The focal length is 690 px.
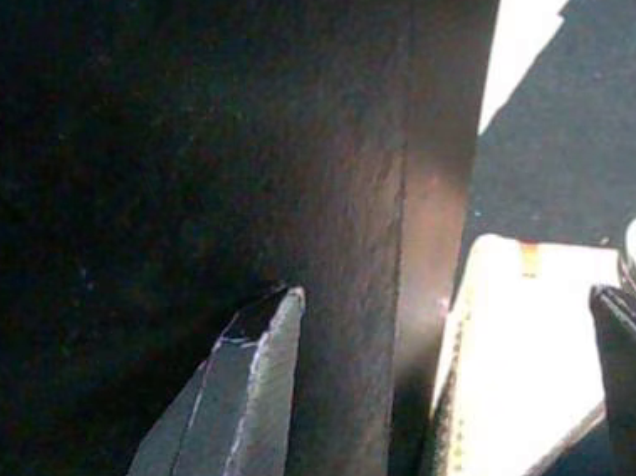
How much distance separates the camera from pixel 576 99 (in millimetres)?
924

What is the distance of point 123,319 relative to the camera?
0.307 ft

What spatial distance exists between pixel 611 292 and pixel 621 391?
0.02 meters

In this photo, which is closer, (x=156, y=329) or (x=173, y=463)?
(x=173, y=463)

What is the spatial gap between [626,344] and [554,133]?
854 millimetres

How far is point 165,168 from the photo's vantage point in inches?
3.46

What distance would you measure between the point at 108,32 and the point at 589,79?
0.98 metres

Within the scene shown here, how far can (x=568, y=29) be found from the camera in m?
1.01

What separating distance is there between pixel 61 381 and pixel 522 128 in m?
0.88

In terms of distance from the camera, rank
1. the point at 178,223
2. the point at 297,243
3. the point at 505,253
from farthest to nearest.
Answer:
the point at 505,253 → the point at 297,243 → the point at 178,223

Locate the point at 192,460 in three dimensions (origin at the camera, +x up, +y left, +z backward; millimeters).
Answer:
(-24, 13, -74)

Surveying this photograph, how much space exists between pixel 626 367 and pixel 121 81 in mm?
76

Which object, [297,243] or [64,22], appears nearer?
[64,22]

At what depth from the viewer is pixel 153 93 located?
8.1 cm

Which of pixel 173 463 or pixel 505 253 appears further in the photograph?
pixel 505 253

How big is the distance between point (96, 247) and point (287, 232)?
0.04m

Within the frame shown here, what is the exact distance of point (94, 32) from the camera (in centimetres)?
7.3

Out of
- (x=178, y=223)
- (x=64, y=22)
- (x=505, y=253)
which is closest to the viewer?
(x=64, y=22)

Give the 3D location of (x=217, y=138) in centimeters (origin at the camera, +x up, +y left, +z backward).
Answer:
(1.3, 1.4, -9.3)

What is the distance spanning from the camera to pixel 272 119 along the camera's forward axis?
102 millimetres

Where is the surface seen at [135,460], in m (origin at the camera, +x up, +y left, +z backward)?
(-0.025, 0.020, -0.077)

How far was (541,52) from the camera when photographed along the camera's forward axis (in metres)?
0.98

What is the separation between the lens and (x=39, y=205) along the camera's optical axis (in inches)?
3.03
